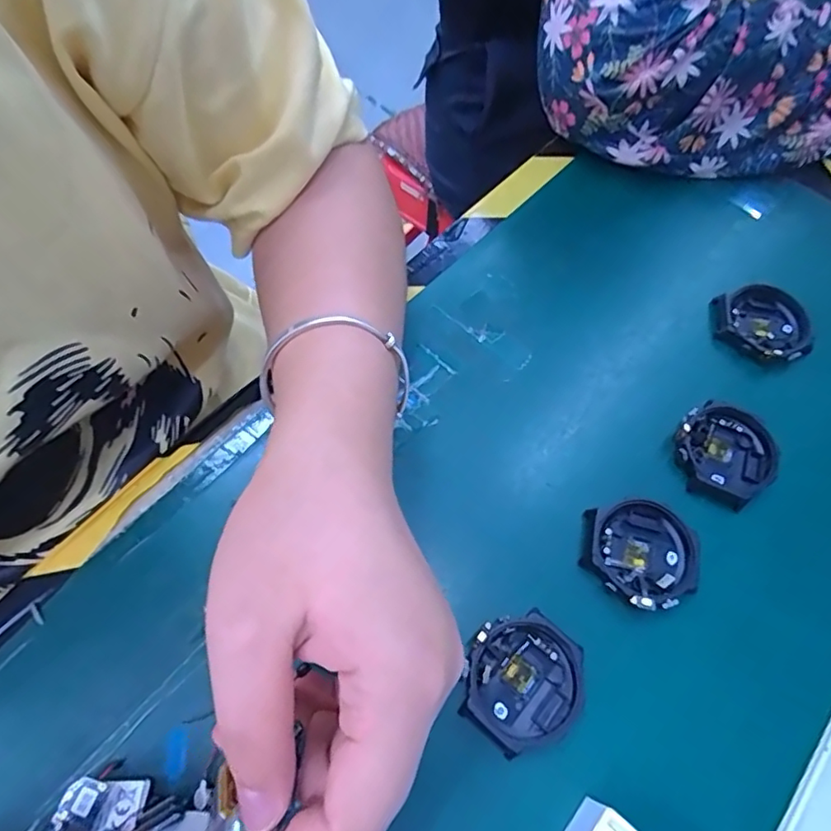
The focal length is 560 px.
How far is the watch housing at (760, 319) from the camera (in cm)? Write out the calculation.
Endpoints: (709, 323), (810, 323)
True size ~ 6.0 cm
Size in the image = 810 - 709 = 101 px
Depth = focal length * true size / size in the image = 560 * 6.0 / 101 = 33.3 cm
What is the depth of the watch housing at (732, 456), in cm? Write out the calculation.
Endpoints: (675, 432), (775, 477)
True size ~ 5.8 cm
Size in the image = sqrt((775 - 675)**2 + (477 - 432)**2) = 110 px
Depth = focal length * true size / size in the image = 560 * 5.8 / 110 = 29.5 cm
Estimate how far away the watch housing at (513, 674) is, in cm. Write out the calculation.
Endpoints: (508, 617), (508, 758)
True size ~ 6.1 cm
Size in the image = 758 - 617 = 141 px
Depth = focal length * true size / size in the image = 560 * 6.1 / 141 = 24.2 cm
